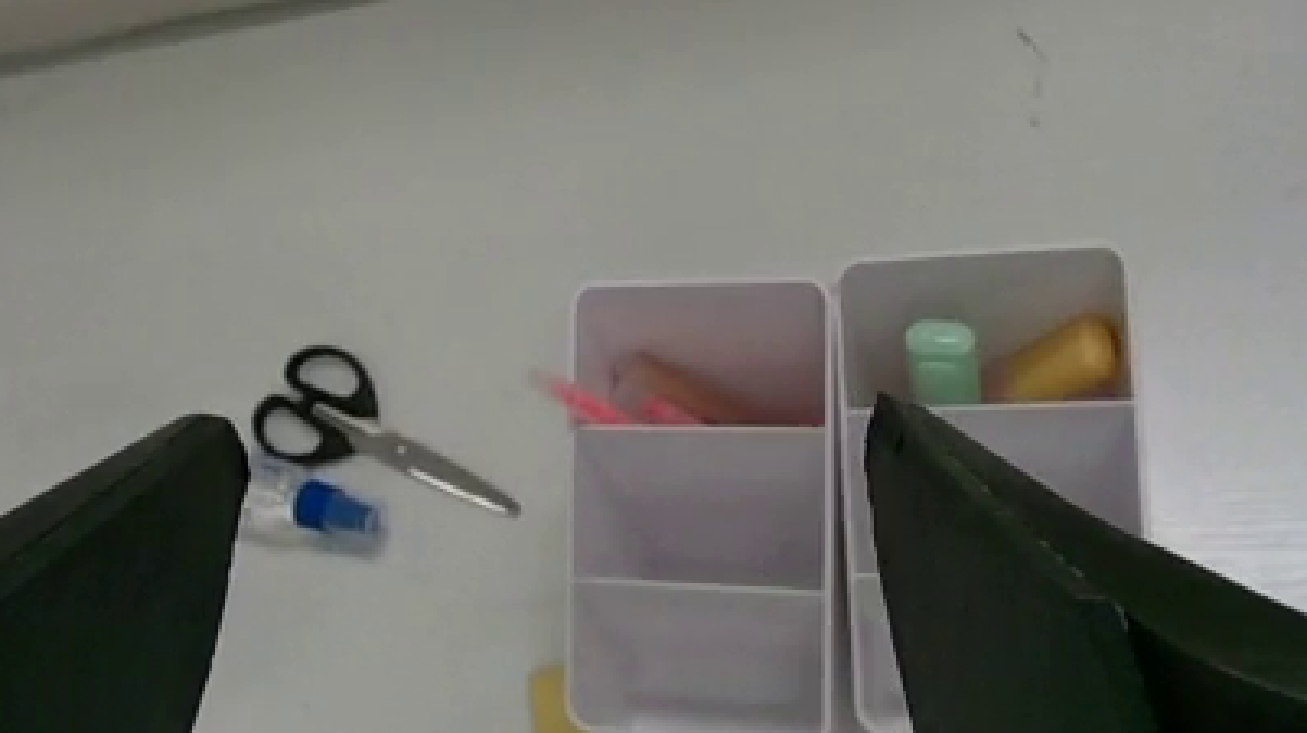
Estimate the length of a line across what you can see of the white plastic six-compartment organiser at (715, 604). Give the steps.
Real size ~ 14.6 cm
Edges: (835, 288), (864, 727)
Apparent size = sqrt((864 - 835)**2 + (727 - 288)**2) = 440 px
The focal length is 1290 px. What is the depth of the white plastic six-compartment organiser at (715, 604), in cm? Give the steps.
Distance from the camera = focal length * real size / apparent size = 1290 * 14.6 / 440 = 42.8 cm
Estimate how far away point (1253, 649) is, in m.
0.077
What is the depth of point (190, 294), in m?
0.727
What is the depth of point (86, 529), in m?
0.106
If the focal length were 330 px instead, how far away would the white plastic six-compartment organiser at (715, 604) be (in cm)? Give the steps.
Distance from the camera = focal length * real size / apparent size = 330 * 14.6 / 440 = 10.9 cm
